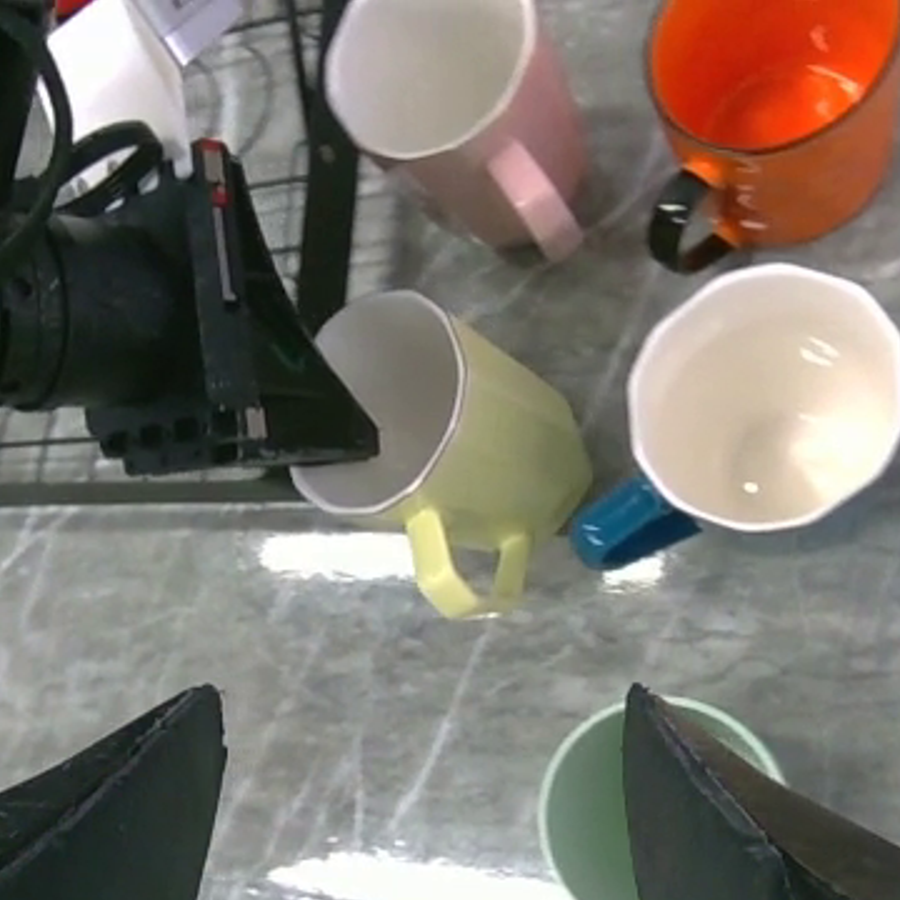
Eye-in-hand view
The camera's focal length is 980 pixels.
Q: Which side of the pink cup seen at (446, 86), left or right, should a spoon go if it must sit between the pink cup seen at (446, 86) and the orange cup seen at (773, 91) in the picture?
A) right
B) left
A: A
Q: If this image were projected onto a thin screen and watched from in front of the screen, would the orange cup seen at (773, 91) appear to the right or left of the yellow cup seen at (478, 466)?
A) right
B) left
A: A
